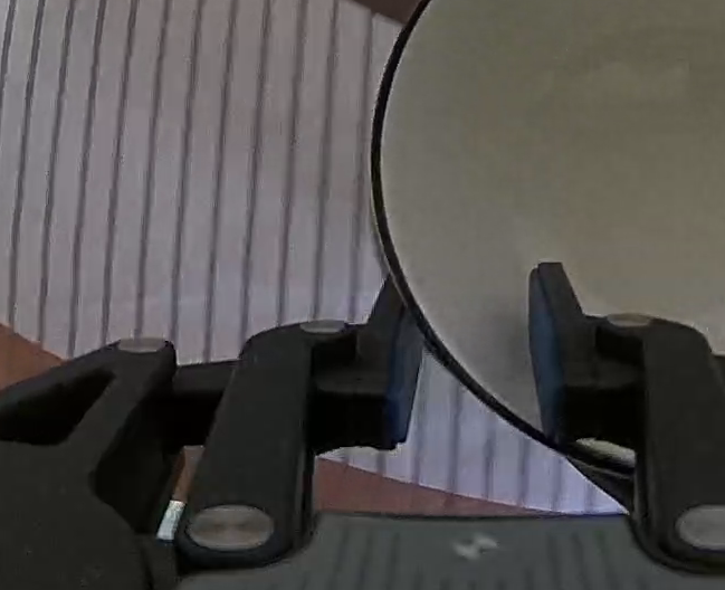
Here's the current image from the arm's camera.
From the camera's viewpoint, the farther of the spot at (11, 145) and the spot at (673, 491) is the spot at (11, 145).
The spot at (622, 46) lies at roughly 14.9 cm from the camera.
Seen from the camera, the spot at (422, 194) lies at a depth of 13.9 cm.
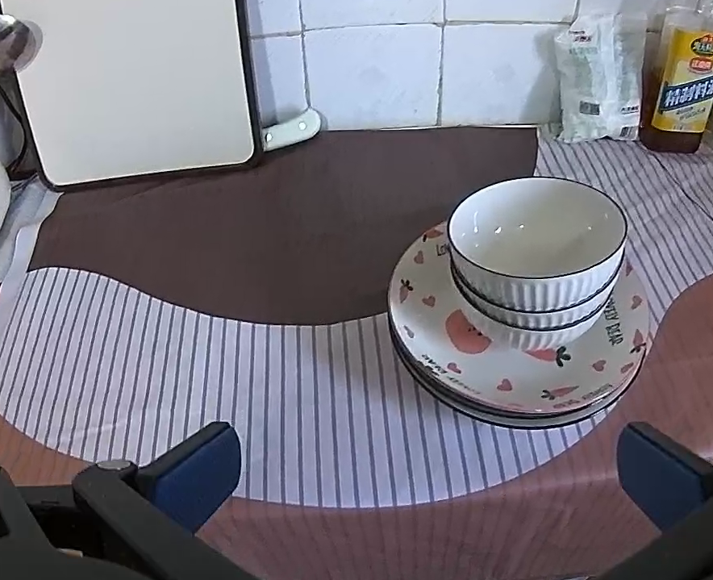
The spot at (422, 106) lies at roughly 66.3 cm from the camera.
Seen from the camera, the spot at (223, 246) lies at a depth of 55.4 cm.
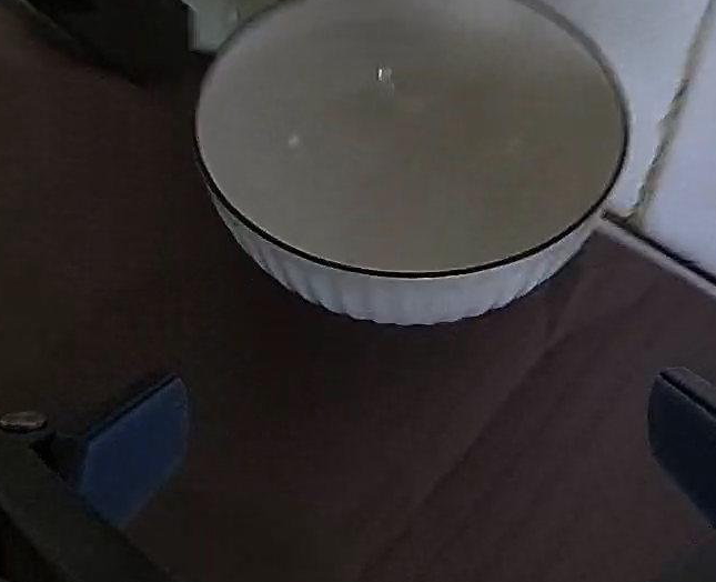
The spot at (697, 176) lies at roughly 22.8 cm from the camera.
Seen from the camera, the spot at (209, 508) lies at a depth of 21.4 cm.
